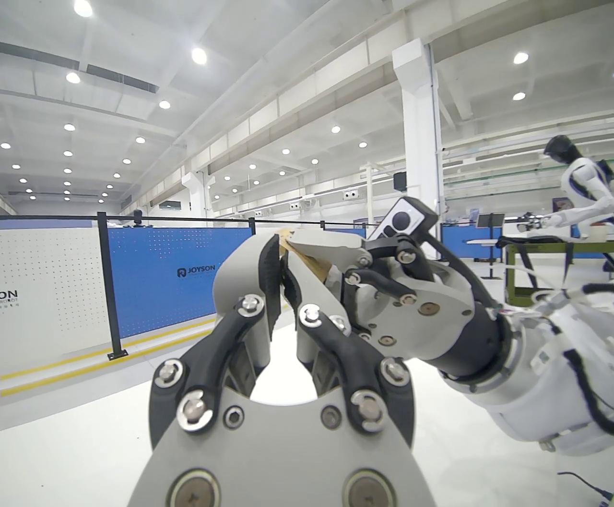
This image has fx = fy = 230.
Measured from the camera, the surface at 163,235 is 2.05 m away.
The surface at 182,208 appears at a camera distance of 7.58 m.
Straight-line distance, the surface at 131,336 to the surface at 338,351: 2.34 m.
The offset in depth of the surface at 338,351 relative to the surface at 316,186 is -6.98 m.
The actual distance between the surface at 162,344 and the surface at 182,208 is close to 6.60 m.
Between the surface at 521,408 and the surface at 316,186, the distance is 7.30 m.
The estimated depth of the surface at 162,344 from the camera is 1.95 m.
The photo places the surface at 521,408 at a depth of 0.15 m.
